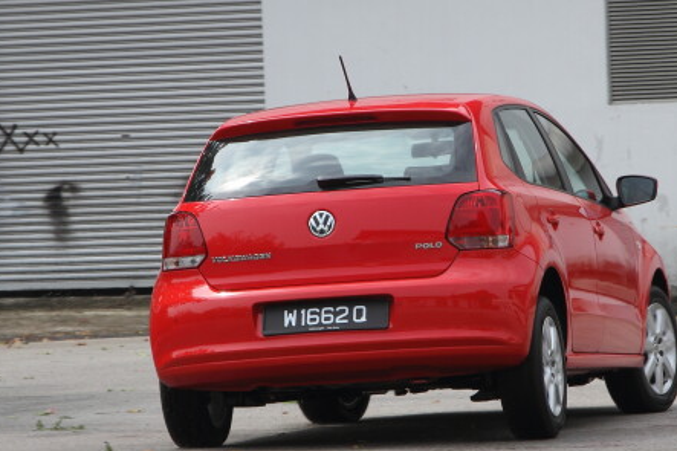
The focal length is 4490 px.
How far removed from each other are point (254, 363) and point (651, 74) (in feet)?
80.3

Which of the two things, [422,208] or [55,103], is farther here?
[55,103]

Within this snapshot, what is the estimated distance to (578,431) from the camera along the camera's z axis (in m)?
21.1

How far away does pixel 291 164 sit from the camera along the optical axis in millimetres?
20407

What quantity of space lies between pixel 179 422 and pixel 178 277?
2.66 ft

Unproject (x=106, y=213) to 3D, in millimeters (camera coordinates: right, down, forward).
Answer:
(-2400, -127, 46442)

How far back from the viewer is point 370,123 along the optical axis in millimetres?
20505

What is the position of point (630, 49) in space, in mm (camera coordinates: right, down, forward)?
(2867, -1726, 44035)

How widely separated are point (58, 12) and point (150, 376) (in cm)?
1651

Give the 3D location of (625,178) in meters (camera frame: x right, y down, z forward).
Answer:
(1.44, -0.24, 22.48)

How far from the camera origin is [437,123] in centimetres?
2038

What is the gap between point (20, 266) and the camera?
154 feet

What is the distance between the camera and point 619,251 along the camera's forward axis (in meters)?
22.5

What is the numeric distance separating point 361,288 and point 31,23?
27427mm

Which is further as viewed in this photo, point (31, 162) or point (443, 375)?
point (31, 162)

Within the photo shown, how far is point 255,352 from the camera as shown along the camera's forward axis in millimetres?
19744

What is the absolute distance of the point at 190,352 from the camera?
19.9 metres

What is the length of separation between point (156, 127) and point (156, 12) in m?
1.18

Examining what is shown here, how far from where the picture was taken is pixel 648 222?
4359cm

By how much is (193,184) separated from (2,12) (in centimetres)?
2637

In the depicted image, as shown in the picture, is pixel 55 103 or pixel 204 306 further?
pixel 55 103
